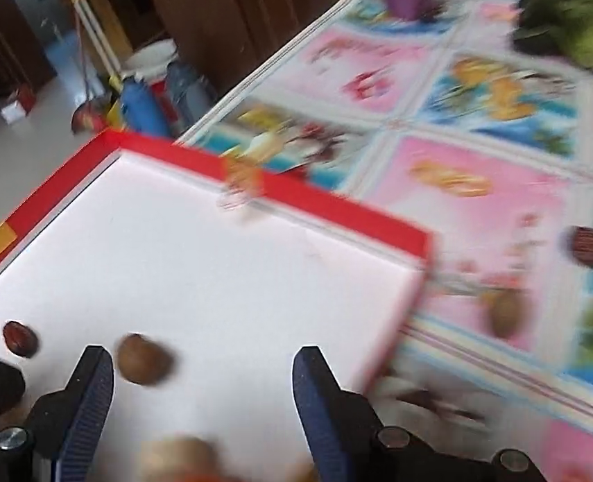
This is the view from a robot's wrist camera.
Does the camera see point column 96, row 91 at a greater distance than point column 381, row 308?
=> yes
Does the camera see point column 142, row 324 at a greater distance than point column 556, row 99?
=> no
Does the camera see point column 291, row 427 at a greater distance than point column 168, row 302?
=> no
